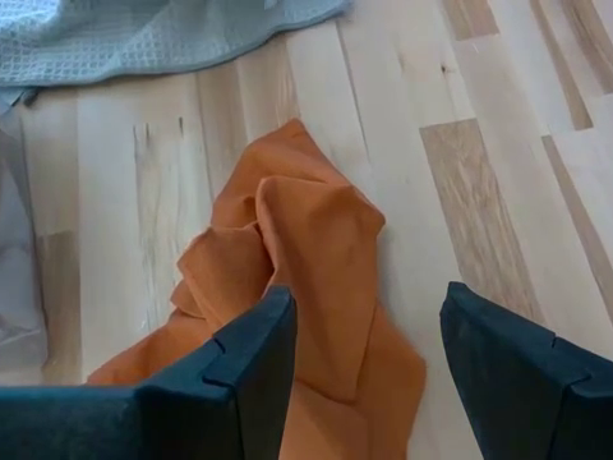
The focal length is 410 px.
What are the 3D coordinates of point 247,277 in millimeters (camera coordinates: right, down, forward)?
(-27, 22, 188)

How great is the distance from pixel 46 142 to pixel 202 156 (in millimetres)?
126

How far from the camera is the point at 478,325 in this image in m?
0.081

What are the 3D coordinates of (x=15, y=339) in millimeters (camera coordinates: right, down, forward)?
(-196, 74, 287)

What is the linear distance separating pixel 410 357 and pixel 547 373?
0.205 metres

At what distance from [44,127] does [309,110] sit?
212 millimetres

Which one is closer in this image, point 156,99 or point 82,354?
point 82,354

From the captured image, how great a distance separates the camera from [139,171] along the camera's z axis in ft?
1.058

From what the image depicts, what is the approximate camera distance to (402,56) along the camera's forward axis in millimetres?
338

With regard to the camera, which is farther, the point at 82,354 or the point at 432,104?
the point at 432,104

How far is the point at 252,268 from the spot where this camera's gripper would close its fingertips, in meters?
0.093

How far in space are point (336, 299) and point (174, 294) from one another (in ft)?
0.371

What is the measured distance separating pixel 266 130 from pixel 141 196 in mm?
106

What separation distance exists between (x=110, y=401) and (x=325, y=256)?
192mm

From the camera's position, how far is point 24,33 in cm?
34.9

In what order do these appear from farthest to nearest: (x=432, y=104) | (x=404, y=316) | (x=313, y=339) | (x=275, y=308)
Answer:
(x=432, y=104) > (x=404, y=316) > (x=313, y=339) > (x=275, y=308)

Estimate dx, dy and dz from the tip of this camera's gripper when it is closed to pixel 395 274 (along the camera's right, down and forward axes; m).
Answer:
(0.046, 0.011, 0.177)

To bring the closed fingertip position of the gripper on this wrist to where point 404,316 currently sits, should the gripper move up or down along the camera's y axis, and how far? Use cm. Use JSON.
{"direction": "down", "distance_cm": 3.8}

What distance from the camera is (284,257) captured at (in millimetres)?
204

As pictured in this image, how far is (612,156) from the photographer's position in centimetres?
29.9

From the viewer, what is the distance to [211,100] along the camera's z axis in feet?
1.106

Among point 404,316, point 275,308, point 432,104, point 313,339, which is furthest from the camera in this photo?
point 432,104

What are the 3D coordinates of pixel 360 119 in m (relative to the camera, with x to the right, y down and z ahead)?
(0.043, -0.086, 0.323)

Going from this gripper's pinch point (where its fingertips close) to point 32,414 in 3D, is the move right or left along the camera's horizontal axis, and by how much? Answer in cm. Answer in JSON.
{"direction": "left", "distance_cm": 4.0}

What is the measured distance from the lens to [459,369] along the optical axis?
0.092 meters

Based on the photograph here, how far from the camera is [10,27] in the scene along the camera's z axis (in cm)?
34.8
